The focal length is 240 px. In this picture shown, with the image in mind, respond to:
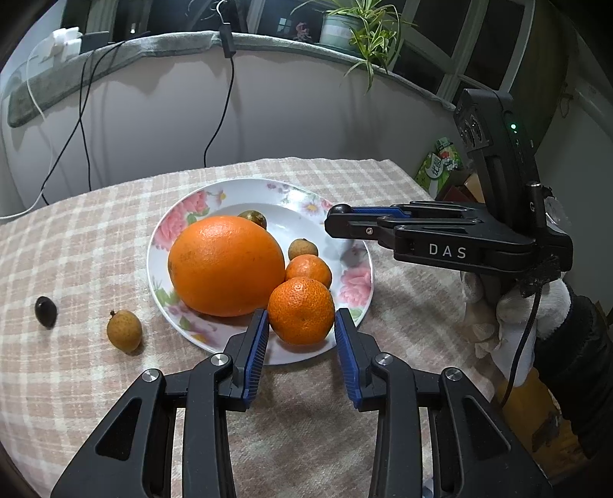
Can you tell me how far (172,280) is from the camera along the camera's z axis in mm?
123

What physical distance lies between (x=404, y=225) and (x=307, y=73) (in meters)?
0.420

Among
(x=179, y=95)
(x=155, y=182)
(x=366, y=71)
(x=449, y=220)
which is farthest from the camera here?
(x=366, y=71)

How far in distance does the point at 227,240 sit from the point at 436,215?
155mm

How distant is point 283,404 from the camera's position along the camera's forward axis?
0.130 metres

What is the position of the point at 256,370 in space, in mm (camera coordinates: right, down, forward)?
(-18, 46, 84)

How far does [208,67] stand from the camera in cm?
28.1

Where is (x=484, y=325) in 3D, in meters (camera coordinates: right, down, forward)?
(0.136, 0.053, 0.131)

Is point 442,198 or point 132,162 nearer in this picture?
point 132,162

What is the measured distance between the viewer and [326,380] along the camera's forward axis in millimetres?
147

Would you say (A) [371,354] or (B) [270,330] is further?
(B) [270,330]

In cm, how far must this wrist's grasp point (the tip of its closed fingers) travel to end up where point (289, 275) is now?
3.6

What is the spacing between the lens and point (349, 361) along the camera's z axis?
82 mm

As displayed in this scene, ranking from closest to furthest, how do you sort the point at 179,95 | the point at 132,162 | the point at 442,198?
the point at 179,95
the point at 132,162
the point at 442,198

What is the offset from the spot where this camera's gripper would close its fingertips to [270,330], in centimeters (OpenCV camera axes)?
(-2.0, 1.4, 1.4)

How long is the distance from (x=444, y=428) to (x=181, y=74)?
1.591ft

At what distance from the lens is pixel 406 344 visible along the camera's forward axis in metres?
0.178

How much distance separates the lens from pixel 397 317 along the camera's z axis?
7.69 inches

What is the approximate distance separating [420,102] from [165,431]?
78.0cm

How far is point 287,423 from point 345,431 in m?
0.040

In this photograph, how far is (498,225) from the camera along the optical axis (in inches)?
3.93

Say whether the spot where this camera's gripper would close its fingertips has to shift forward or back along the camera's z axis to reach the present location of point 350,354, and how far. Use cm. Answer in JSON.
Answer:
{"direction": "back", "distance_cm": 4.7}

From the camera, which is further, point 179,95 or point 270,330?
point 179,95

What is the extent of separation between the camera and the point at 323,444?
0.115 m

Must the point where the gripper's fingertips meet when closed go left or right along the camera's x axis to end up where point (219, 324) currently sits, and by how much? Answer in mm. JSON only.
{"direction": "left", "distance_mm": 52}

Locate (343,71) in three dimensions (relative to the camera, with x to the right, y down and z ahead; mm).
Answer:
(87, -387, 380)
